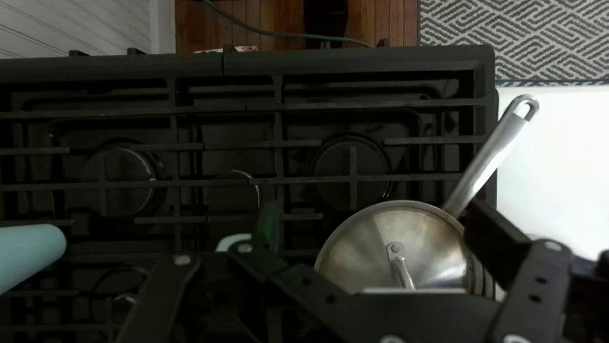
### Taking depth into account, what's the distance between the point at (80, 181) and the point at (163, 19)? Report lengths in inches.
About 40.6 inches.

### Could you estimate how far the point at (442, 176) is from the camera? Report lengths in inches.
About 19.2 inches.

### Camera-to-point at (80, 181) range? Report lengths in inches.
About 20.6 inches.

### Figure out whether the point at (563, 104) or the point at (163, 19) is nearer the camera.
The point at (563, 104).

### Camera-to-point at (234, 126) range? Report lengths in inches.
About 20.9 inches.

